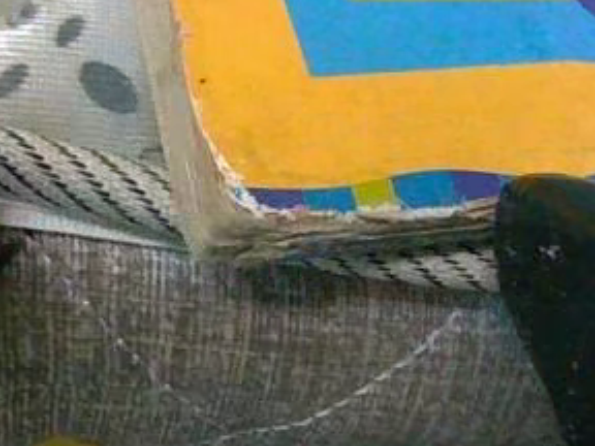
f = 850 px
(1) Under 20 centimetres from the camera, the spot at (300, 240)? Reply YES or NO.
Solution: YES
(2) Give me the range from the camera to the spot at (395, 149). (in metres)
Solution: The camera is 0.104 metres from the spot at (395, 149).
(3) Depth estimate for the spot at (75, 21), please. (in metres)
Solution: Looks like 0.105 metres.
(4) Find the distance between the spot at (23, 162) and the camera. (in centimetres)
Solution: About 9.4 centimetres.
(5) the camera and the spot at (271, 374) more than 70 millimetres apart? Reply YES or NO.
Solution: YES
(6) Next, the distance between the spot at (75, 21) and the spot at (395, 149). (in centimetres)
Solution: Roughly 4.4 centimetres in a straight line.
